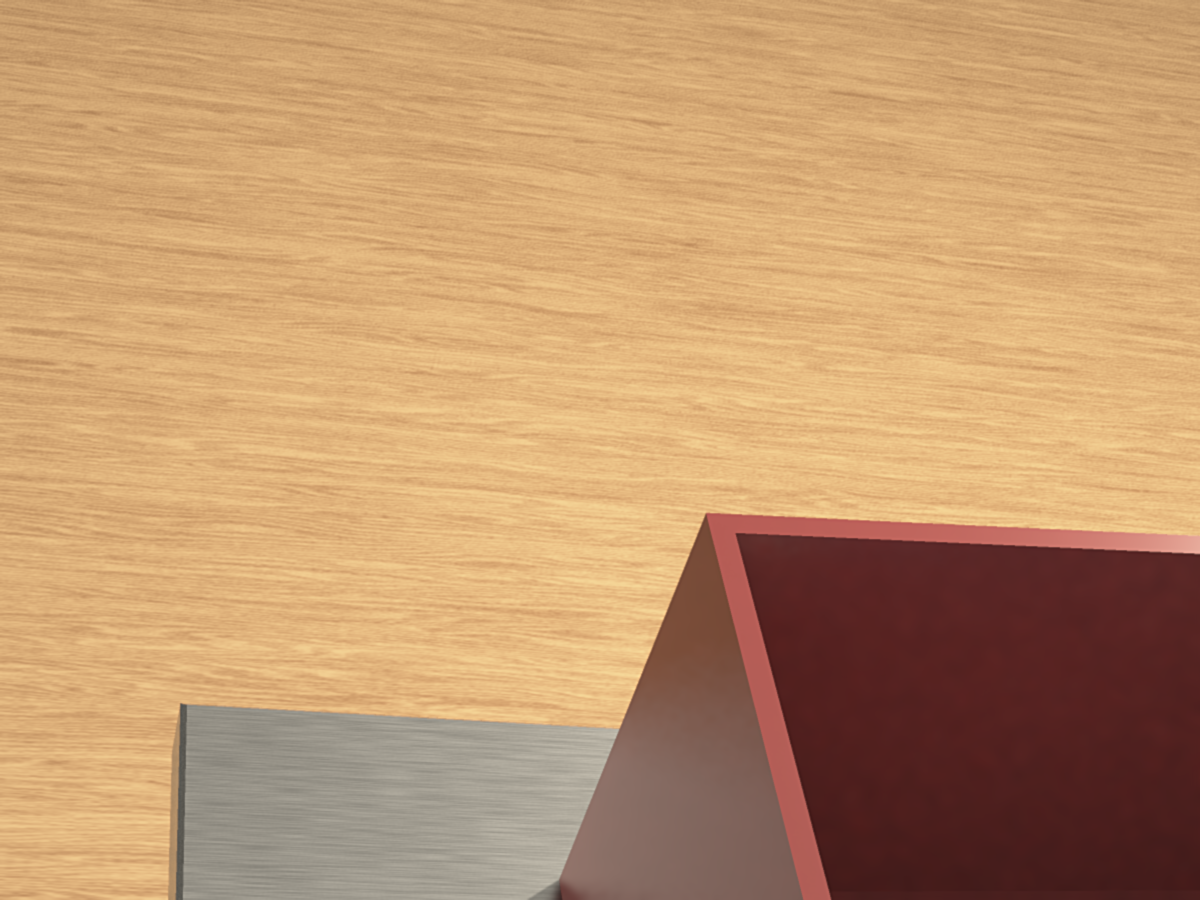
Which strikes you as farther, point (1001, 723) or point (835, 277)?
point (835, 277)

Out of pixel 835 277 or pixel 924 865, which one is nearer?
pixel 924 865

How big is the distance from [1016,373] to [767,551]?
1.889m

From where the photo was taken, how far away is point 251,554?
1.978m

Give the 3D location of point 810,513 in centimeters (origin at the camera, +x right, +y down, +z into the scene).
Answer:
(20.7, 6.3, 218.7)

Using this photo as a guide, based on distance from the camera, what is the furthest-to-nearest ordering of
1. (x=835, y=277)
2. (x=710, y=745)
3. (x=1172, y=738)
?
(x=835, y=277) → (x=1172, y=738) → (x=710, y=745)

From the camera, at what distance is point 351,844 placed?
67.9 centimetres

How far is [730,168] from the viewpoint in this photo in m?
2.555

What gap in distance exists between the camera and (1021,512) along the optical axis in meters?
2.262

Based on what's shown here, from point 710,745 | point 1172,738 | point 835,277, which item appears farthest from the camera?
point 835,277

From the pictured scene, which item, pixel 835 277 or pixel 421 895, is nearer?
pixel 421 895

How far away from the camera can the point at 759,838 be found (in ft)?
1.713

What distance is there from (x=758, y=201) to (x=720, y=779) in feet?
6.600

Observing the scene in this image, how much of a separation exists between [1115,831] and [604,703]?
1263 millimetres

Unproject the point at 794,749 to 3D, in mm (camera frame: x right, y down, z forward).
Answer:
(56, 87, 645)

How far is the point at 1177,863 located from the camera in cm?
72.8

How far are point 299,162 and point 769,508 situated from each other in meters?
0.641

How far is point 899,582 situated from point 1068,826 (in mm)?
150

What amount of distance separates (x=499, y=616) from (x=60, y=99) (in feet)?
2.609

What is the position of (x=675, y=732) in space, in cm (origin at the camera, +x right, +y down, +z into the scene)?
(2.0, 7.5, 58.6)

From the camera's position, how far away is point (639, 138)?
2.553 m

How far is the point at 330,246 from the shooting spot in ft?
7.525

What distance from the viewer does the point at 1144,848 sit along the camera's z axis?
71.7 centimetres
